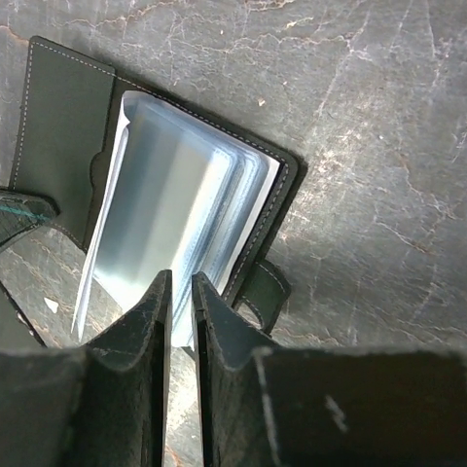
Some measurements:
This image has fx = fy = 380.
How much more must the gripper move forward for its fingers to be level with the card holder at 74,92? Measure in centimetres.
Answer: The card holder at 74,92 is 10.5 centimetres ahead.
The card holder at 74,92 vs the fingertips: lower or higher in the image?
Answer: The card holder at 74,92 is higher in the image.
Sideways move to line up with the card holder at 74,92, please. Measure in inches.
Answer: About 2.2 inches to the left.
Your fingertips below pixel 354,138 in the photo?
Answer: Yes.
